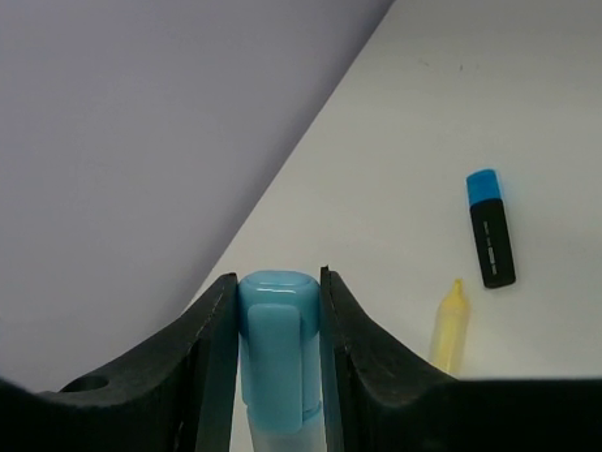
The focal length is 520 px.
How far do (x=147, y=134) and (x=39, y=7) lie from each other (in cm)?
15.9

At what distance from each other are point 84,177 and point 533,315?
1.474 feet

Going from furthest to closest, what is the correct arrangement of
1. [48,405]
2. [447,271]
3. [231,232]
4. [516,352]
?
[231,232] → [447,271] → [516,352] → [48,405]

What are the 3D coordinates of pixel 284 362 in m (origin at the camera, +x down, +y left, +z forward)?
(0.037, 0.004, 0.139)

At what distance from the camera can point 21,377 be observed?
22.41 inches

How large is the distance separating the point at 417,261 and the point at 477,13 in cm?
30.8

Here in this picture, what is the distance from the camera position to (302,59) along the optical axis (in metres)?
0.649

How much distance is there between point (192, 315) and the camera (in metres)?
0.109

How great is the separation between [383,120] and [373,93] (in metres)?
0.056

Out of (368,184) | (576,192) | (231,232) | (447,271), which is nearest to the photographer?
(576,192)

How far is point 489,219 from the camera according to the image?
0.406 m

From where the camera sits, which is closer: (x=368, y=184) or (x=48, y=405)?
(x=48, y=405)

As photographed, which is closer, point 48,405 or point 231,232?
point 48,405

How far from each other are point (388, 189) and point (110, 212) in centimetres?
30.7

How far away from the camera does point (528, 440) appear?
1.25 inches

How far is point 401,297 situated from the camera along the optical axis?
1.437 feet

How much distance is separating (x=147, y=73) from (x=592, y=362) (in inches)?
19.09

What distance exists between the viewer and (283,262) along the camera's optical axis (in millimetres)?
558

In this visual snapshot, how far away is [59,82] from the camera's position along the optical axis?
50.4 cm

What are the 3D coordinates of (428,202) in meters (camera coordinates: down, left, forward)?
(-0.022, -0.117, 0.474)

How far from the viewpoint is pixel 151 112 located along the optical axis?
565 mm

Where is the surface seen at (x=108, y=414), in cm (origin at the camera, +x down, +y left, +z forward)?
(1.7, 1.8, 4.7)

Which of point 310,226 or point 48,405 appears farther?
point 310,226
